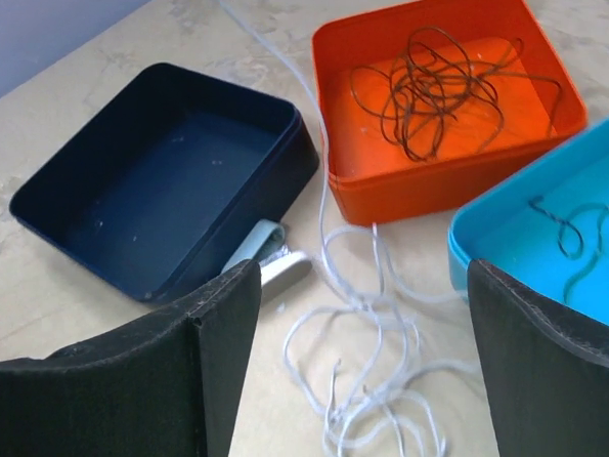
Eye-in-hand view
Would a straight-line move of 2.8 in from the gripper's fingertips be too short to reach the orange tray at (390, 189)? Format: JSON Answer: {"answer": true}
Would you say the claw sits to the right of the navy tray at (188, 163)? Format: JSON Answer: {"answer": true}
